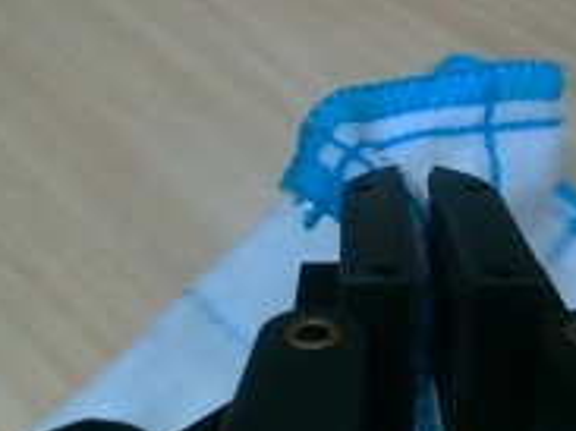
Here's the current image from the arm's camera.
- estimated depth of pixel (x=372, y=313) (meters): 0.075
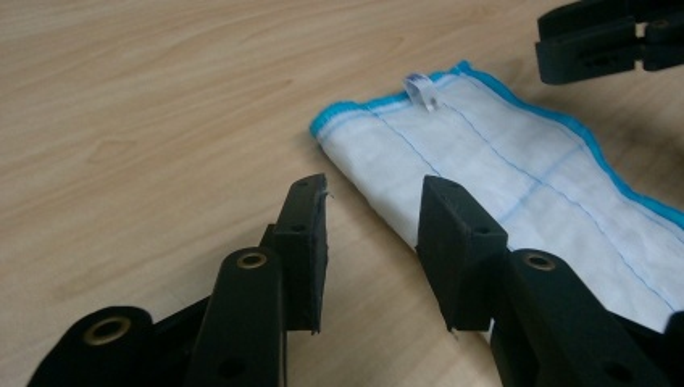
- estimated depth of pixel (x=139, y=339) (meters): 0.056
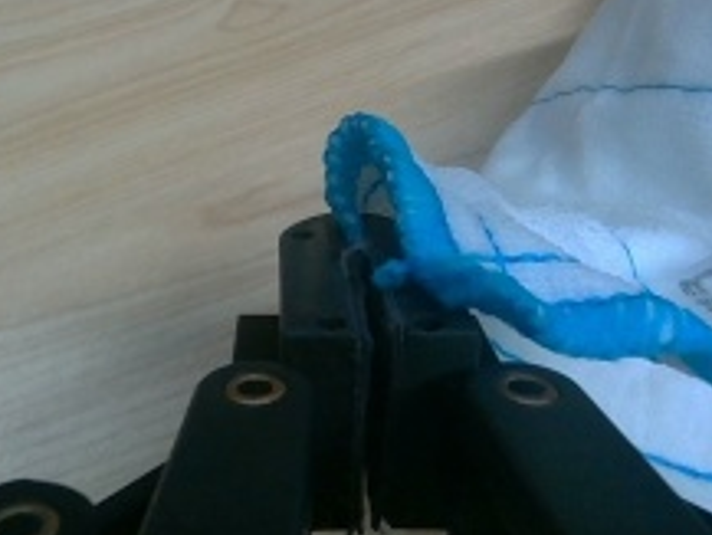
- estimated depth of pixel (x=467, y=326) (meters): 0.082
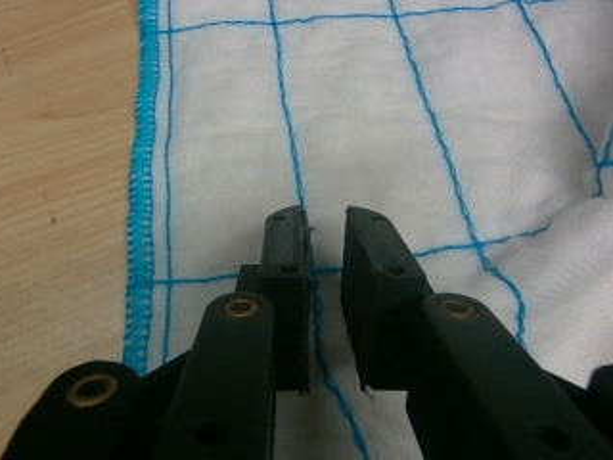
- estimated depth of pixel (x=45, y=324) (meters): 0.103
